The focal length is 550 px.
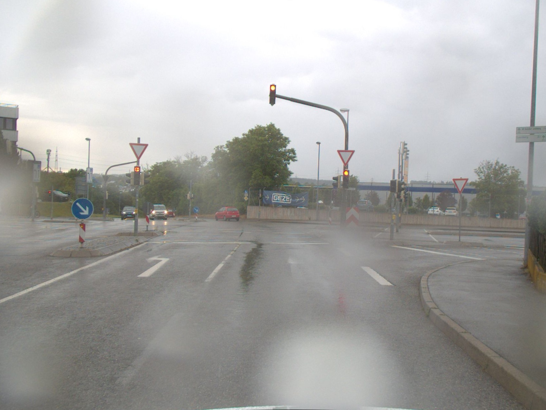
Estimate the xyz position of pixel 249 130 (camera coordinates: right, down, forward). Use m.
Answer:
(-2.86, -8.78, 68.36)

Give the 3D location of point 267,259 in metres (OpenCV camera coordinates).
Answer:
(-0.15, 1.44, 15.43)

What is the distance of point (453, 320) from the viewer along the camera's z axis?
22.5 feet

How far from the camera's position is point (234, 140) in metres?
79.6

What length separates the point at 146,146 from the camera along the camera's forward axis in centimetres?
2502

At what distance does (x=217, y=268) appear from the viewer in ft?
42.6

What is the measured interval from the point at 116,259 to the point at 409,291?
904 cm

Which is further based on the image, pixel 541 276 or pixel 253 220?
pixel 253 220

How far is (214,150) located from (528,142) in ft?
214

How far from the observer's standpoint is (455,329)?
6.35 meters

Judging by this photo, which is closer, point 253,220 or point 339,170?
point 339,170

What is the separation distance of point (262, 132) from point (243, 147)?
2.95 metres

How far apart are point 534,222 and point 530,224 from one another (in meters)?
0.14

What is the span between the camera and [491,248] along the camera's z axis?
25.3 m

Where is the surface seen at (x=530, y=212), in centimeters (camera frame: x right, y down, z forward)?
(526, 14, 1110)

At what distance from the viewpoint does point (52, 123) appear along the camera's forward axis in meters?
15.5

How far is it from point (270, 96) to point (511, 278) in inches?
610

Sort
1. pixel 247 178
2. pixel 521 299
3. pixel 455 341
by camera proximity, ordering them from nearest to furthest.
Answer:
pixel 455 341 → pixel 521 299 → pixel 247 178

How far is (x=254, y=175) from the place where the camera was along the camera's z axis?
220 feet

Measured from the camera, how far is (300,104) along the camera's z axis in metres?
25.2

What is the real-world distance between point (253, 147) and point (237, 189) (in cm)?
876

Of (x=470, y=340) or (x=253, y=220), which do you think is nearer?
(x=470, y=340)

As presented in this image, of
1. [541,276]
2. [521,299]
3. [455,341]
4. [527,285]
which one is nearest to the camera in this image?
[455,341]
